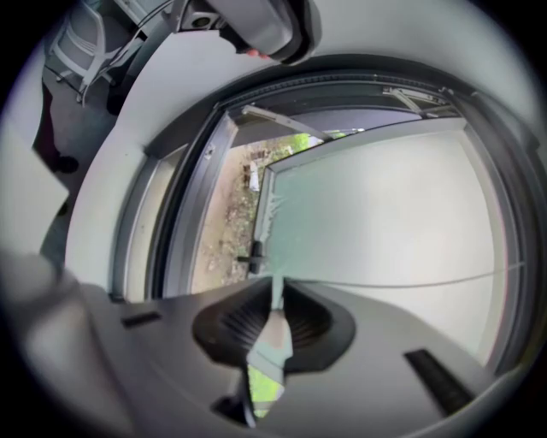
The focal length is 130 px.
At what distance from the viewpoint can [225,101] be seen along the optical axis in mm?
290

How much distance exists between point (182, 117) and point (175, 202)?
418mm

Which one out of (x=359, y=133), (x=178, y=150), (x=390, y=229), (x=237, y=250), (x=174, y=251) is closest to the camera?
(x=174, y=251)

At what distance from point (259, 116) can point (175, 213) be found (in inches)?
14.77

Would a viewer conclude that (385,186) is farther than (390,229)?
Yes

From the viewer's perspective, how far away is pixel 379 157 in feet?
0.988

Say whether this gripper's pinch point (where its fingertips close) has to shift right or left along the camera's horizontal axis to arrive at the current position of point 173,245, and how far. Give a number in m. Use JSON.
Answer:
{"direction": "left", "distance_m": 0.195}

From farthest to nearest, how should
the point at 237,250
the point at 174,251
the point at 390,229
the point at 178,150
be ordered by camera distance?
the point at 237,250 → the point at 178,150 → the point at 390,229 → the point at 174,251

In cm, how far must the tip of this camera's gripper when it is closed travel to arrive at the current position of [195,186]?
26.7

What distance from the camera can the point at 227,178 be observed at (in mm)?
1581

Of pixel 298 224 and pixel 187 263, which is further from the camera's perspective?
pixel 298 224

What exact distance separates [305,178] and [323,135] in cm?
16.3

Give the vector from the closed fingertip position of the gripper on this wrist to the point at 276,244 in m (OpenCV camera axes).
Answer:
(0.007, 0.050, 0.349)

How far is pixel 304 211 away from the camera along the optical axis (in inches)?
16.73

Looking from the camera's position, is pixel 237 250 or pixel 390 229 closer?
pixel 390 229

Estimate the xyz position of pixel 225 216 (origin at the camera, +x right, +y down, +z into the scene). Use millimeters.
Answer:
(-638, 14, 1538)

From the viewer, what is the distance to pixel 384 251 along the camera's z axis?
242 millimetres

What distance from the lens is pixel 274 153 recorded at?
6.470 ft

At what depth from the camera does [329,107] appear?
296 millimetres

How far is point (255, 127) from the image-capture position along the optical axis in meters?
0.422

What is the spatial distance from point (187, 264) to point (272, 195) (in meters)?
0.400

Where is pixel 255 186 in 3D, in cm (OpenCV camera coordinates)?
(-31.7, -44.7, 195.1)

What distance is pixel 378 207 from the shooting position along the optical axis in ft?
0.914

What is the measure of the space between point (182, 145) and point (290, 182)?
0.567 m

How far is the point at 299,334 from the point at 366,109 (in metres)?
0.508

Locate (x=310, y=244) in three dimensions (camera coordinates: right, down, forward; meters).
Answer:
(0.103, 0.086, 0.375)

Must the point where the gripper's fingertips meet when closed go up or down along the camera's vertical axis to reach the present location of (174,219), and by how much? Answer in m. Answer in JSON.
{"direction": "up", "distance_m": 0.046}
